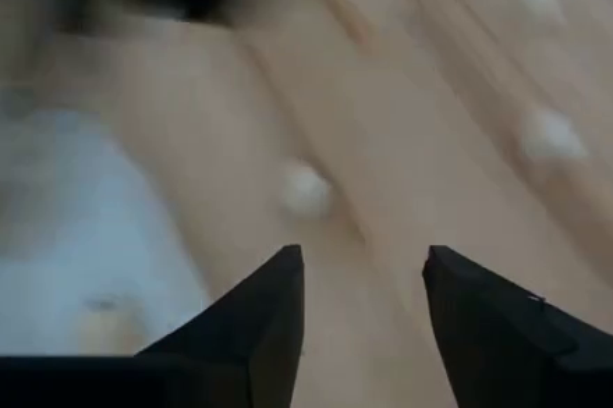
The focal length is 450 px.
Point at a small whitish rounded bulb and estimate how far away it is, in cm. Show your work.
Position in the image: (305, 197)
Edge pixels: (304, 218), (310, 166)
Span in the image = √((310 − 304)² + (218 − 166)²) = 52 px
True span ≈ 4.0 cm
Depth = focal length × true span / span in the image = 450 × 4.0 / 52 = 34.6 cm
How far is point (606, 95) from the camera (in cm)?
32.5
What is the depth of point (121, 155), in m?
0.379
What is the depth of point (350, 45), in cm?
38.0
